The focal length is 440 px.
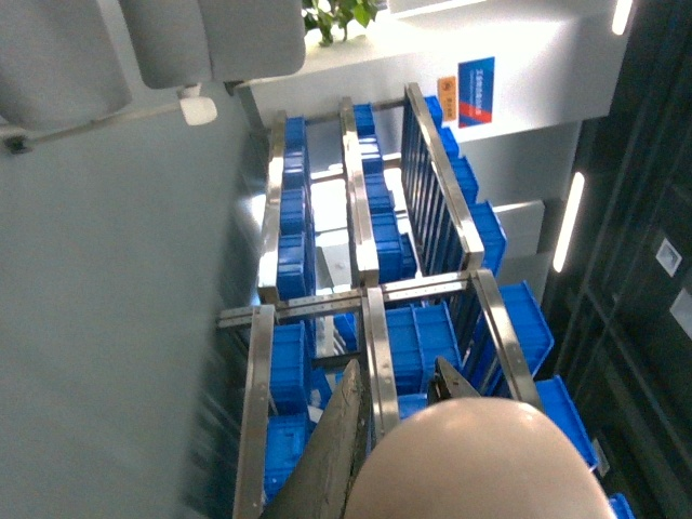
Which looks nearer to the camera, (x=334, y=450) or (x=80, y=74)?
(x=334, y=450)

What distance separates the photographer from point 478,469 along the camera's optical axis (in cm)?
6.5

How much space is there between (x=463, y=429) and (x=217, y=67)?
1.169 meters

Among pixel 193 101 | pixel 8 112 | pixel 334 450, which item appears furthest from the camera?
pixel 193 101

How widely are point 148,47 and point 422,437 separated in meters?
1.200

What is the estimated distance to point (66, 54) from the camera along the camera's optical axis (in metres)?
0.804

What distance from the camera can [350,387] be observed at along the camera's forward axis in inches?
3.34

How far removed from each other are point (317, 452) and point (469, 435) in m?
0.024

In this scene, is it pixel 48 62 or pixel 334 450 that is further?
pixel 48 62

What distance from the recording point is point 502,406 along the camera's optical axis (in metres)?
0.073

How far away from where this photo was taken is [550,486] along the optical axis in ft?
0.204

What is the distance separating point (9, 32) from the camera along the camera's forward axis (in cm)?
69.1

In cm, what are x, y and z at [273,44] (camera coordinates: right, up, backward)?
(-20.7, 56.2, -106.6)

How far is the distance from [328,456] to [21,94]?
0.907 m

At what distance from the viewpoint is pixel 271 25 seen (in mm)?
1053

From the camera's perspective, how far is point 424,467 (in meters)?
0.067

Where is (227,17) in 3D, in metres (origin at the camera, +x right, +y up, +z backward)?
(-0.308, 0.607, -1.026)

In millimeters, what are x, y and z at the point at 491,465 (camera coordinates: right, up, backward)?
(20, -29, -65)

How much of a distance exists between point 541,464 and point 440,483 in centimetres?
1.5

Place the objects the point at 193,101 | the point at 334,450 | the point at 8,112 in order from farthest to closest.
the point at 193,101 → the point at 8,112 → the point at 334,450

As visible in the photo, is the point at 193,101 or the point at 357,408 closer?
the point at 357,408

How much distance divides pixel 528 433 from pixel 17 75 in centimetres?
92.2

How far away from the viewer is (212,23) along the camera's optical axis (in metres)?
1.022
